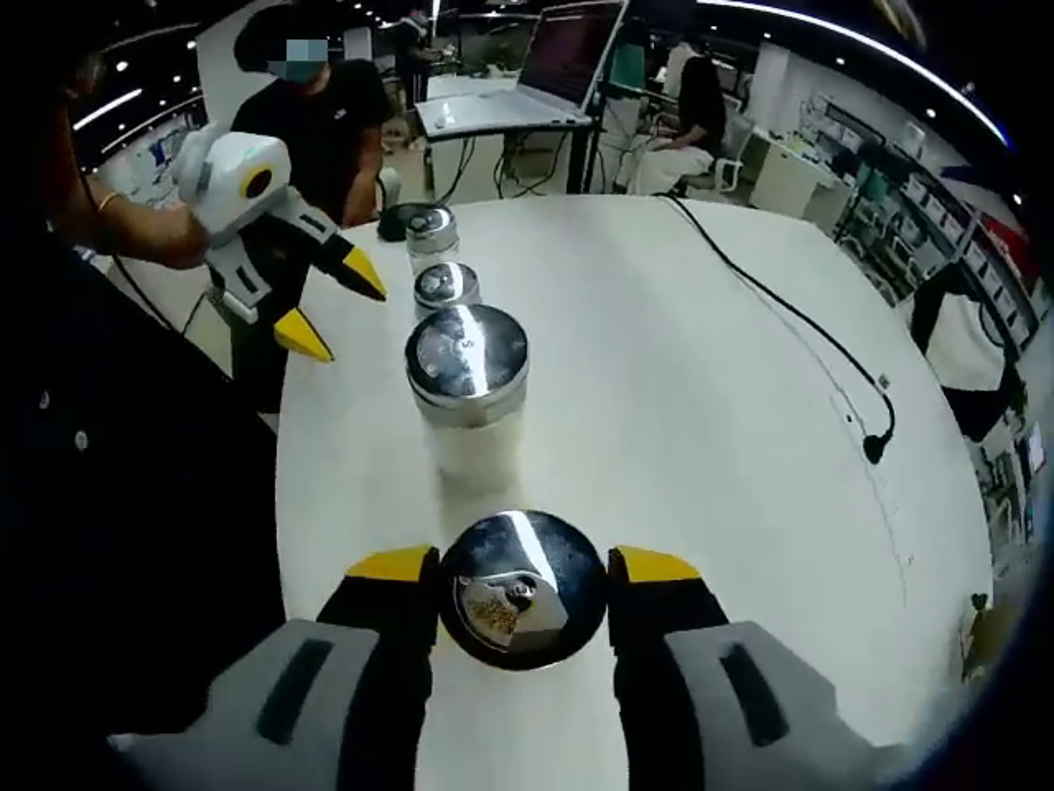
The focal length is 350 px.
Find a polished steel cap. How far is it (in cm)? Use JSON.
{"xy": [521, 577], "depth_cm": 9.9}
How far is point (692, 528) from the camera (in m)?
0.22
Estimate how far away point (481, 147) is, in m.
1.55
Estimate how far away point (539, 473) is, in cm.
24.0
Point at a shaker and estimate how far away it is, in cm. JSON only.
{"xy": [466, 353], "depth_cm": 14.1}
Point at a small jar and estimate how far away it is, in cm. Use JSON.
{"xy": [445, 284], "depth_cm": 21.6}
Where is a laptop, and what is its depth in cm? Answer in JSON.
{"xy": [485, 114], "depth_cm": 43.5}
